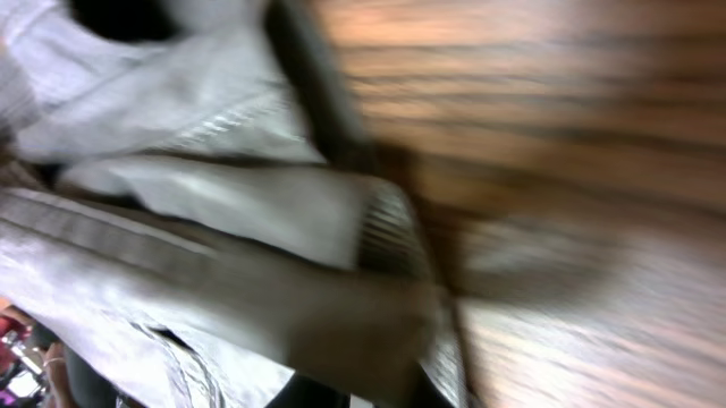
What's the distance from my viewpoint to the point at (458, 291)? Round it. Don't use digits. nine centimetres
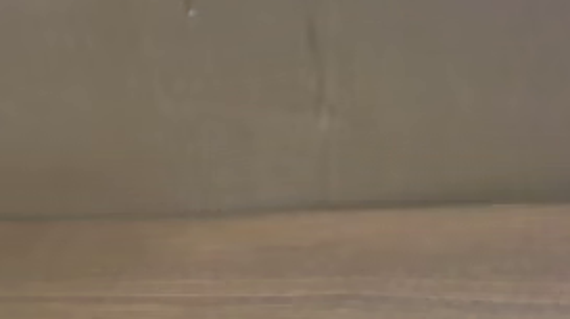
What's the distance from my viewpoint to the point at (149, 138)? Round it. Don't use digits. sixty-five centimetres
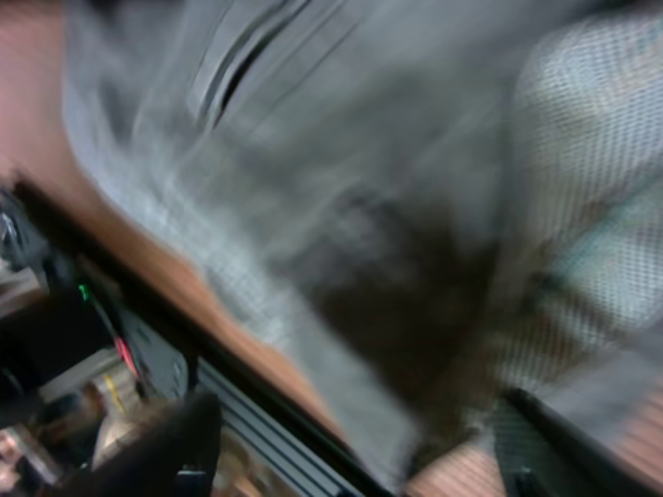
What's the distance from my viewpoint to the point at (587, 405)? Round it. Don't use digits. sixteen centimetres
